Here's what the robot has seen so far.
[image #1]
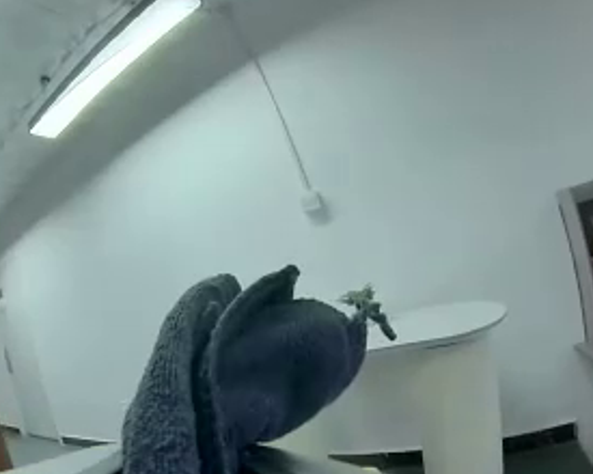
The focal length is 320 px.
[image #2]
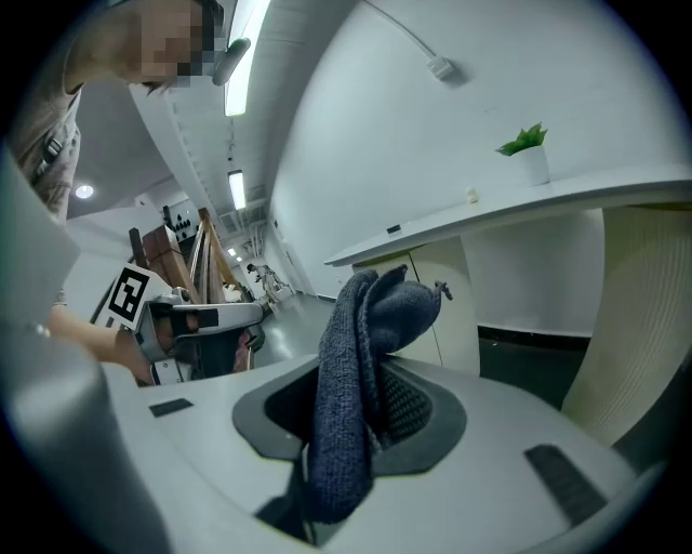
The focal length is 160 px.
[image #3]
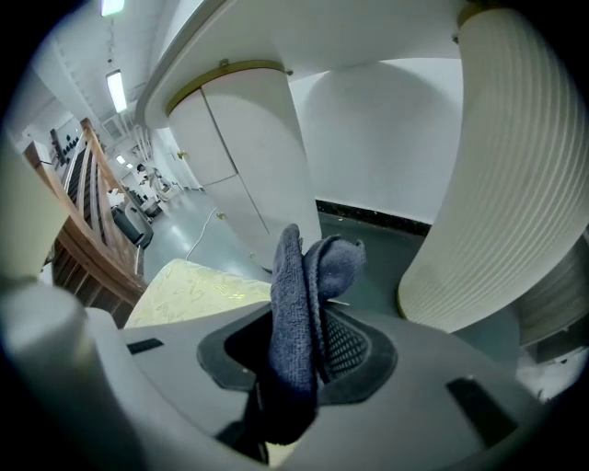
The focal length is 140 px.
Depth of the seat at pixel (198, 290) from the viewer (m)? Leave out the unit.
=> 0.15
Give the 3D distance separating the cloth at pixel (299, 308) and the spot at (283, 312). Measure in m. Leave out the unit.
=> 0.01
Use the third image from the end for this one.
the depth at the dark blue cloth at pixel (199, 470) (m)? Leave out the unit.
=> 0.07
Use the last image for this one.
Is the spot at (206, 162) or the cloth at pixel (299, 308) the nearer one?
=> cloth at pixel (299, 308)
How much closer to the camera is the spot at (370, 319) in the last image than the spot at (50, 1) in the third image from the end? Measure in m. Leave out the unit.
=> 1.06
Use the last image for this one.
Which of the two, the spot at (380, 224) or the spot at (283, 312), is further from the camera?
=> spot at (380, 224)
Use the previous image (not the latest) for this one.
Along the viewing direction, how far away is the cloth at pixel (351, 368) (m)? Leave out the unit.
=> 0.08
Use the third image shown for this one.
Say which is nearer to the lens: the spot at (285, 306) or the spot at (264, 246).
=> spot at (285, 306)
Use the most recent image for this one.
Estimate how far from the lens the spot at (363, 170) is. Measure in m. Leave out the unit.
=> 0.55
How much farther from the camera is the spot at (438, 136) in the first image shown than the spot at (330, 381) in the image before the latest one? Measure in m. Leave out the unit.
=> 1.34
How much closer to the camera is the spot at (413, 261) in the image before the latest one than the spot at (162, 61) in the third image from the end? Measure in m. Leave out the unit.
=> 1.49
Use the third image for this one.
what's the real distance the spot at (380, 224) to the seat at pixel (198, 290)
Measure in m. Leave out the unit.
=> 0.80
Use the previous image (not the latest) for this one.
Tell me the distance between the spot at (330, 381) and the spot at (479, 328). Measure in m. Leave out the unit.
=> 1.02
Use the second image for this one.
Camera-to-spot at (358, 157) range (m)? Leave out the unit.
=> 0.90
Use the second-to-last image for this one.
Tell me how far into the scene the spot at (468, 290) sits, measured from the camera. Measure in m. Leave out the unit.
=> 0.44
